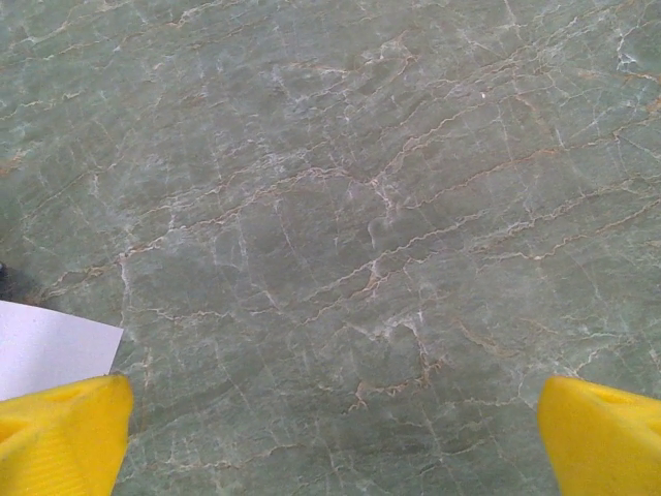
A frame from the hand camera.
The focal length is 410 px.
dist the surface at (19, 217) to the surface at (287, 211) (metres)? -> 0.172 m
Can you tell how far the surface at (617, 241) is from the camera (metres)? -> 0.183 m
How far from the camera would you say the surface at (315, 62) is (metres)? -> 0.241 m
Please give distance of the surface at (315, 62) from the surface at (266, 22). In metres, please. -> 0.049 m
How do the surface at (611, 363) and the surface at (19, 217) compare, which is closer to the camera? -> the surface at (611, 363)
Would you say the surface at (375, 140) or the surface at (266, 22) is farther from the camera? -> the surface at (266, 22)
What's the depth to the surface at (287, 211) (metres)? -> 0.216 m
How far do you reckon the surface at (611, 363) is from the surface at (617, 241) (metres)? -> 0.055 m
